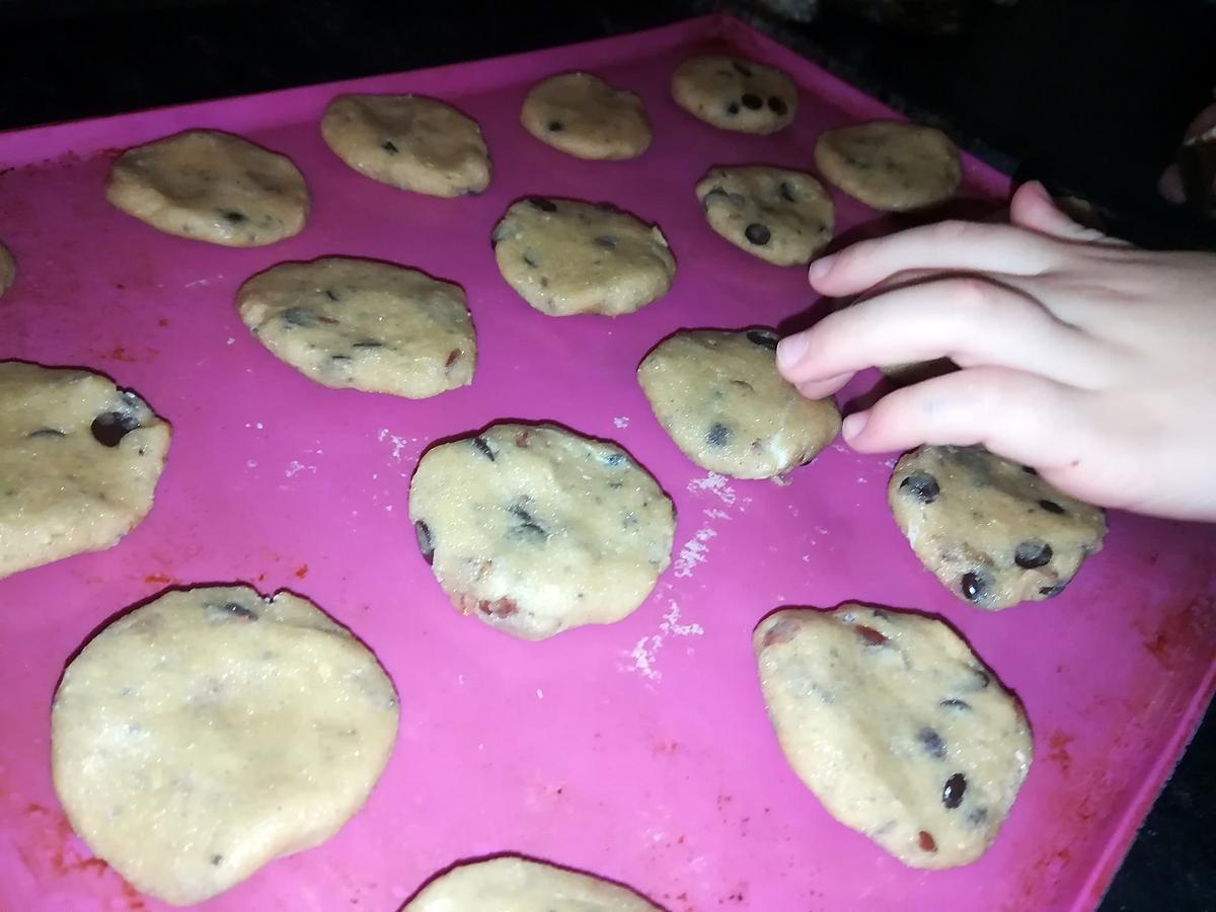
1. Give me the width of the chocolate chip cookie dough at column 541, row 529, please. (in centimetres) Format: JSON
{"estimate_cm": 5.3}
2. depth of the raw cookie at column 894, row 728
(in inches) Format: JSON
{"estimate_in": 10.3}
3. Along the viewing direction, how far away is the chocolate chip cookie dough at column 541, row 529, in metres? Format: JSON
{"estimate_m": 0.270}
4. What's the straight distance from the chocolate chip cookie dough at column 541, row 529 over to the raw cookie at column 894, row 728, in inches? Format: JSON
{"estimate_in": 3.1}
